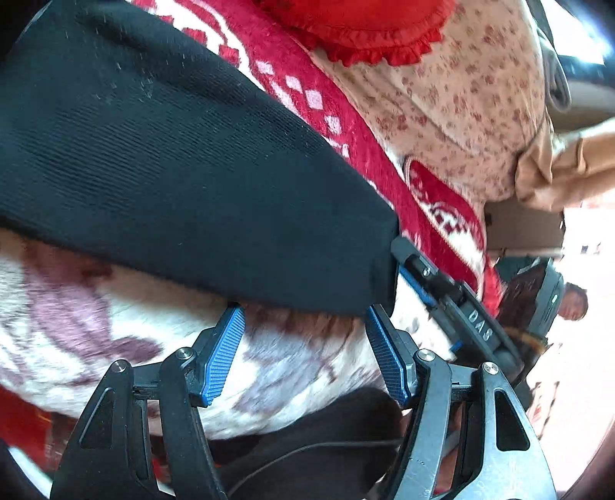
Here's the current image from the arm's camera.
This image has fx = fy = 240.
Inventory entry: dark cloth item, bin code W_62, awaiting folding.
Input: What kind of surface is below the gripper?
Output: Soft, patterned fabric bedding
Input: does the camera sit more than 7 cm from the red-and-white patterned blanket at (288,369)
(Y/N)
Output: Y.
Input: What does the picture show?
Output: A black gripper with blue pads reaches toward a dark piece of cloth lying on patterned fabrics, with a red frilled item and another gripper nearby.
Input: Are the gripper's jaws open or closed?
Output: Open
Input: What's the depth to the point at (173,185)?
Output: The camera sees the point at (173,185) at a depth of 9 cm.
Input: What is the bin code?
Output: The bin code is W_62.
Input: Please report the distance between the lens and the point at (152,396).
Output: The distance from the camera to the point at (152,396) is 6 cm.
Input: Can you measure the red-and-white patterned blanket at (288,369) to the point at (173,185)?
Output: The point at (173,185) lies at a distance from the red-and-white patterned blanket at (288,369) of about 15 cm.
